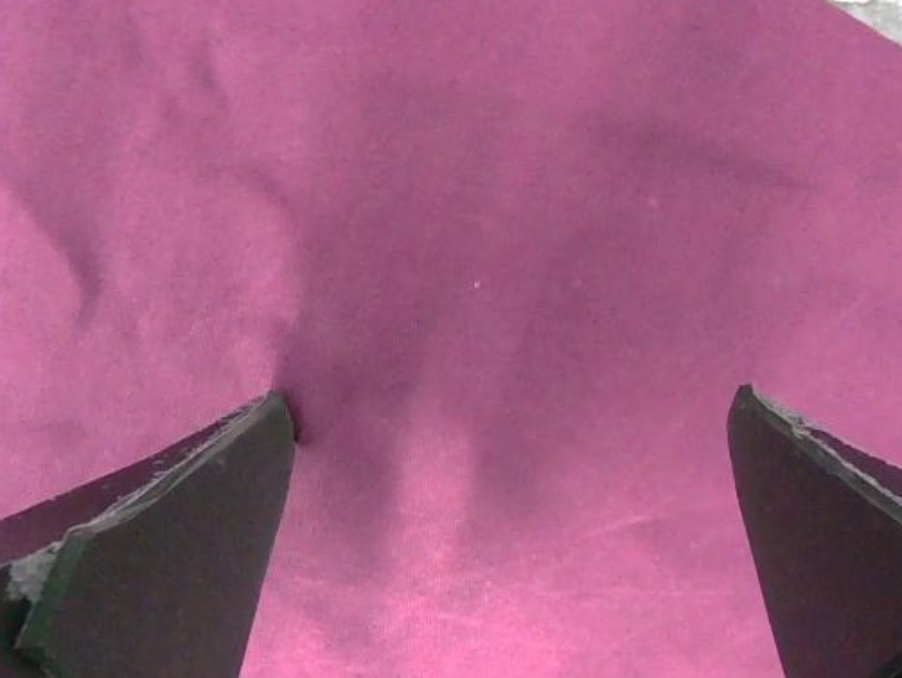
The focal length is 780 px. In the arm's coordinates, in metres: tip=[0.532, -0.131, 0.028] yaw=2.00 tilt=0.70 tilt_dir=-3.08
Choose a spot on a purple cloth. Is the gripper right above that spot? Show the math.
Purple cloth: pixel (433, 157)
Going straight down, the gripper lands at: (488, 386)
Gap right in the image ≈ -0.010 m
Gap up in the image ≈ 0.048 m
Image right, in the arm's axes = (cos(yaw), sin(yaw)) = (cos(2.00), sin(2.00)) = (-0.416, 0.909)
Image up, in the arm's axes = (-sin(yaw), cos(yaw)) = (-0.909, -0.416)
Move = gap right × image right + gap up × image up = -0.010 × (-0.416, 0.909) + 0.048 × (-0.909, -0.416) = (-0.039, -0.029) m
Target = tip + move = (0.532, -0.131) + (-0.039, -0.029) = (0.493, -0.160) m
Length of the move = √((-0.039)² + (-0.029)²) = 0.049 m
Lined up (within 0.02 m)? 0.049 ≥ 0.02, so no
